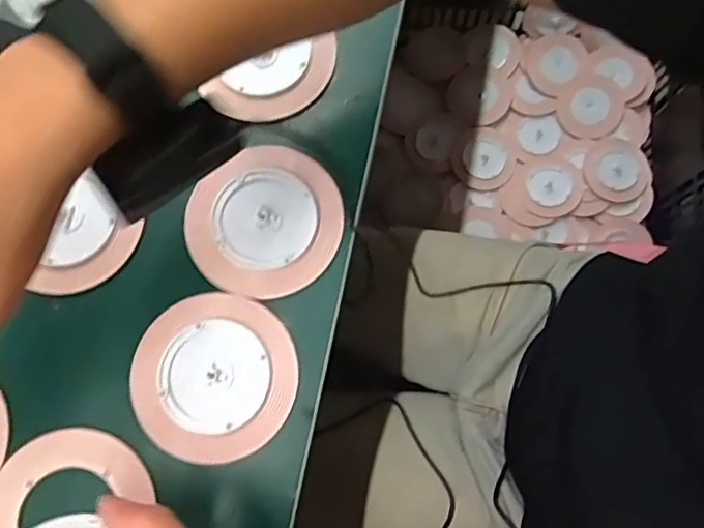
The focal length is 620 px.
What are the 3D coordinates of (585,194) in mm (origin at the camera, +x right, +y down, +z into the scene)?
(359, -107, 946)

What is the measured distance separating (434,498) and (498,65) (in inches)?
27.60

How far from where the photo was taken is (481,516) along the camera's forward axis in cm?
52.1

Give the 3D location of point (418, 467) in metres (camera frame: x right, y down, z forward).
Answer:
(0.060, 0.183, 0.554)

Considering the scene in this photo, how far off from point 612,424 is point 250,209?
0.298m

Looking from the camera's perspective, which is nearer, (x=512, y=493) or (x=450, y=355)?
(x=512, y=493)

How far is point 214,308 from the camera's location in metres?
0.391

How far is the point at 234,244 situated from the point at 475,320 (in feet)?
0.858

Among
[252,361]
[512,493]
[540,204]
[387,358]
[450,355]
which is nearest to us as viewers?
[252,361]

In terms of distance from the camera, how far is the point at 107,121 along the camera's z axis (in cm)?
23.7

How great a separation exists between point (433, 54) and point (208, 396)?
79.7 cm

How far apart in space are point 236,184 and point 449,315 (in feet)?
0.841

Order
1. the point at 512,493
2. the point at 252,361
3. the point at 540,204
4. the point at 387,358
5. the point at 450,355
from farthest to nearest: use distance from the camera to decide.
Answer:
the point at 540,204 > the point at 387,358 > the point at 450,355 > the point at 512,493 > the point at 252,361

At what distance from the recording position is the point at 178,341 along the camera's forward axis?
1.267 feet

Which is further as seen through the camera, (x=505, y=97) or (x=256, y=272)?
(x=505, y=97)

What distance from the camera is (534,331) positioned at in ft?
1.779

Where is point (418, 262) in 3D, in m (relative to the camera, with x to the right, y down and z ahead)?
(0.067, -0.002, 0.615)

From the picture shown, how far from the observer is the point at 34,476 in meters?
0.372

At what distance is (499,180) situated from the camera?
3.184 feet

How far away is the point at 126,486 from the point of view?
0.370 meters

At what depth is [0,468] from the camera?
37.4 cm

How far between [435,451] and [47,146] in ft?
1.411

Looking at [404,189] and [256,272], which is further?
[404,189]
